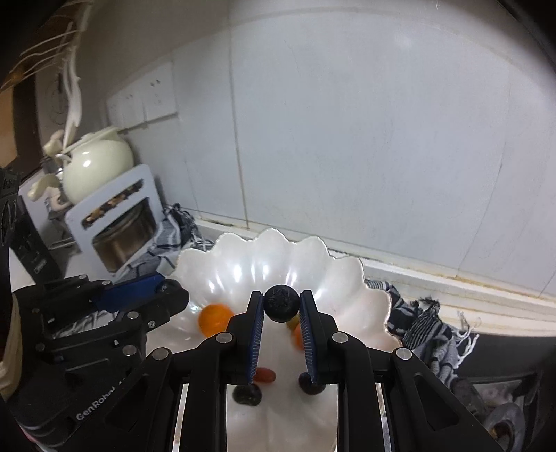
Give an estimate of the distance between pixel (243,122) and pixel (173,311). In mm, please. Just the number.
229
Which one is more distant from the lens: pixel (434,157) or pixel (173,311)?
pixel (434,157)
What distance is pixel (243,122) from the camera at (mm)? Just the number.
240
Quick one: depth of pixel (398,227) (mm)? Just the number.
243
At what distance from the camera does pixel (309,328) appear (mm)? Just the number.
86
Figure out whether pixel (463,253) or pixel (96,242) is nearer the camera.
pixel (463,253)
